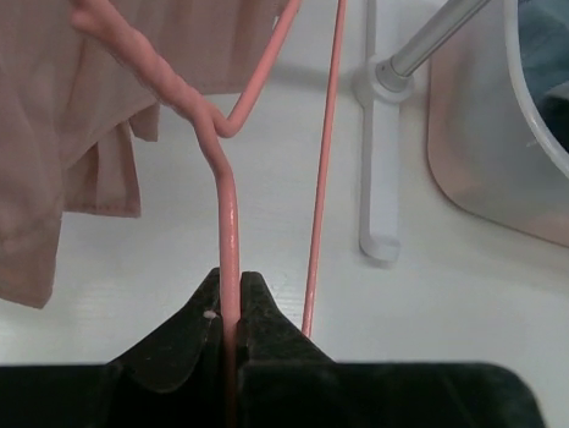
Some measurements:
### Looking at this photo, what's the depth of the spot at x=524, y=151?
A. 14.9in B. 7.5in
A

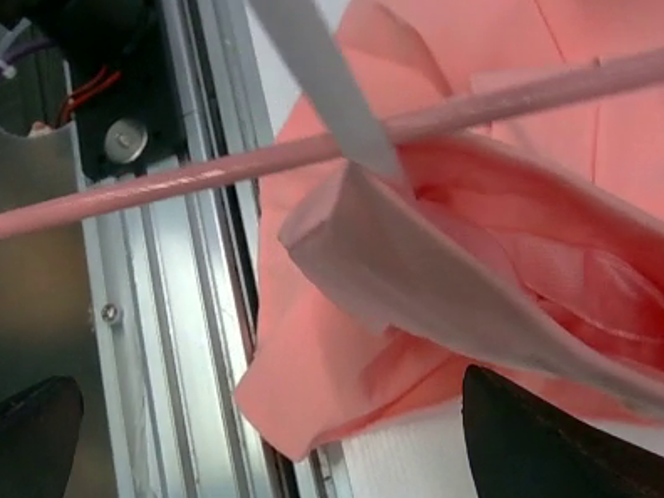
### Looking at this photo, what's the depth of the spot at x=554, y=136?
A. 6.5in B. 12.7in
B

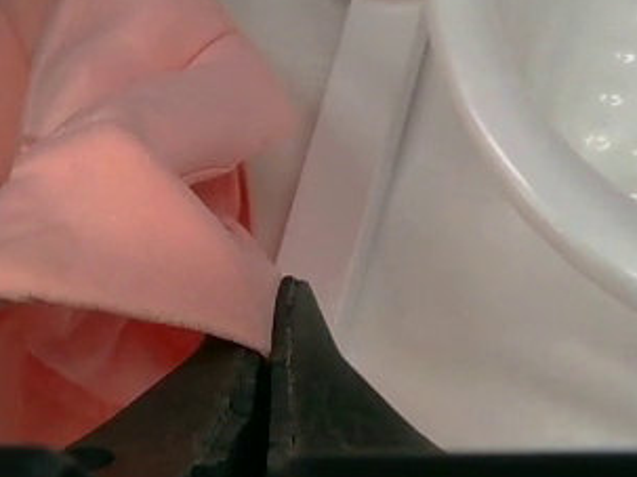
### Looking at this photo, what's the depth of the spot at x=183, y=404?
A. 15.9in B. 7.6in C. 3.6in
C

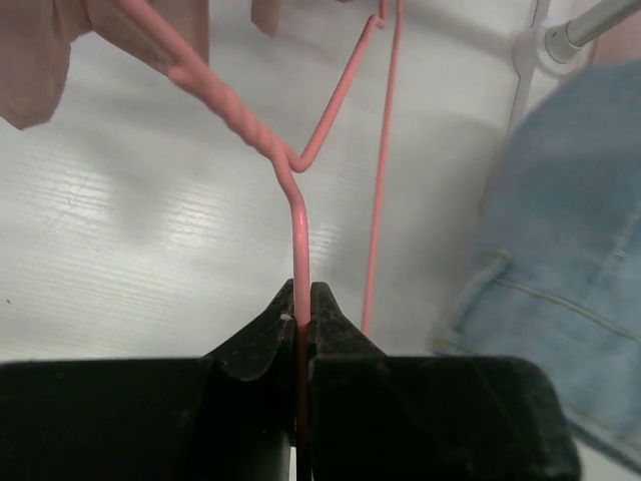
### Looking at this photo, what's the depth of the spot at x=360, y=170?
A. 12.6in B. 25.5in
A

